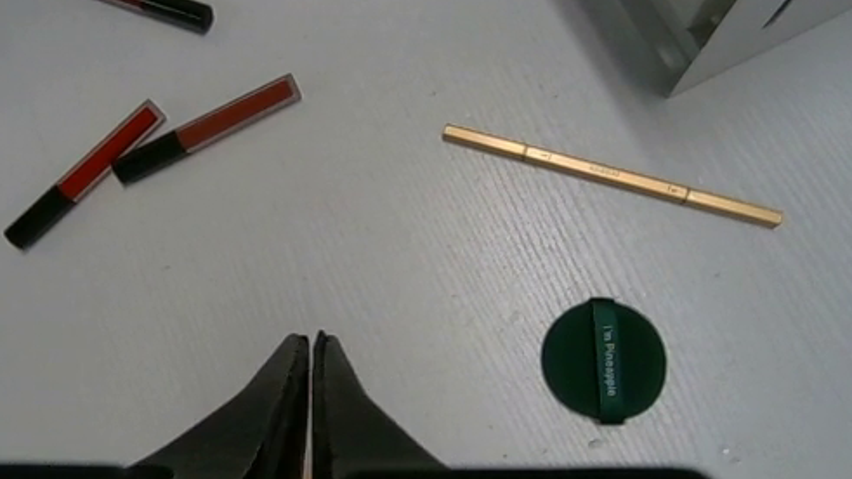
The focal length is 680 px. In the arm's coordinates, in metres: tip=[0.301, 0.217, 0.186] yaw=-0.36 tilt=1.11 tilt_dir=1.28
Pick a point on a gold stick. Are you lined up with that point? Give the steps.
Gold stick: at (592, 170)
Going straight down, the gripper lands at: (384, 390)
Gap right in the picture ≈ 0.098 m
Gap up in the picture ≈ 0.099 m
Picture right, in the arm's axes = (cos(yaw), sin(yaw)) = (cos(-0.36), sin(-0.36)) = (0.936, -0.352)
Picture up, in the arm's axes = (-sin(yaw), cos(yaw)) = (0.352, 0.936)
Move = gap right × picture right + gap up × picture up = 0.098 × (0.936, -0.352) + 0.099 × (0.352, 0.936) = (0.127, 0.058) m
Goal = tip + move = (0.301, 0.217) + (0.127, 0.058) = (0.428, 0.275) m
Length of the move = √(0.127² + 0.058²) = 0.140 m
Lined up (within 0.02 m)? 0.140 ≥ 0.02, so no
